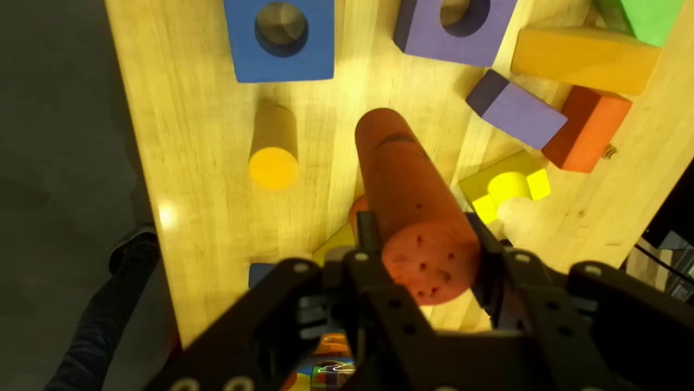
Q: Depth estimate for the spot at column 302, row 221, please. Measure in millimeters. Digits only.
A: 430
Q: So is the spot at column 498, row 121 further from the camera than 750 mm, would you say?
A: No.
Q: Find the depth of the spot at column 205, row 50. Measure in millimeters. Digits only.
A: 317
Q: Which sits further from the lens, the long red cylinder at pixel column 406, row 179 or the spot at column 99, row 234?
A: spot at column 99, row 234
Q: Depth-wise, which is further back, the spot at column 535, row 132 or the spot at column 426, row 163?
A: spot at column 535, row 132
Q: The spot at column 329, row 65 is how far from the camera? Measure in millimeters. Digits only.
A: 301
